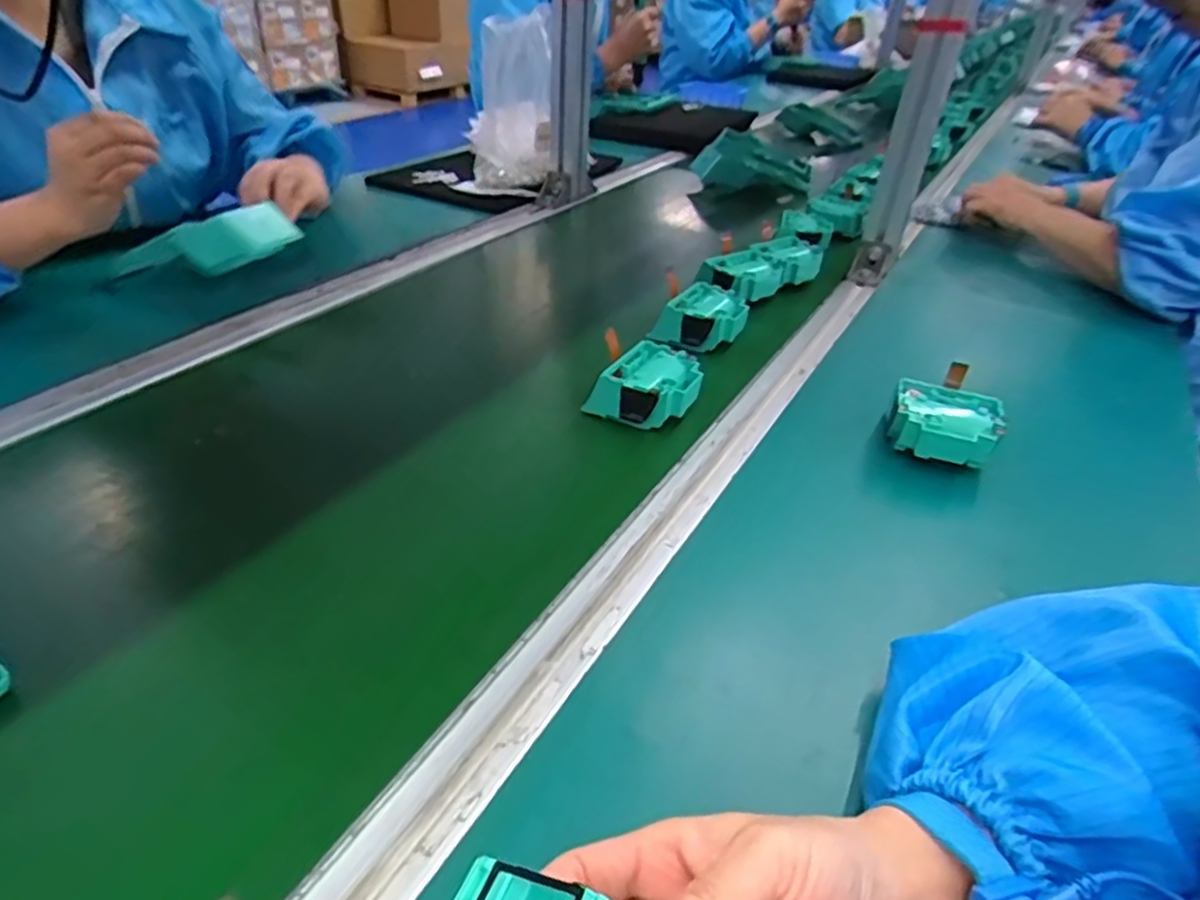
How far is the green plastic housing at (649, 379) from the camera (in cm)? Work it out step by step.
Edges: (601, 372), (695, 399)
Real size ≈ 7.8 cm
Size in pixels = √((695 − 601)² + (399 − 372)²) = 98 px
Focal length ≈ 710 px
Depth = focal length × real size / size in pixels = 710 × 7.8 / 98 = 56.5 cm
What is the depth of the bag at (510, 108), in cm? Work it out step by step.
Edges: (508, 18), (508, 190)
Real size ≈ 24.8 cm
Size in pixels = 190 − 18 = 172 px
Depth = focal length × real size / size in pixels = 710 × 24.8 / 172 = 102.4 cm
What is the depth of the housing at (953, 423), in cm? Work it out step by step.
Edges: (890, 410), (1004, 434)
Real size ≈ 8.6 cm
Size in pixels = √((1004 − 890)² + (434 − 410)²) = 116 px
Depth = focal length × real size / size in pixels = 710 × 8.6 / 116 = 52.6 cm
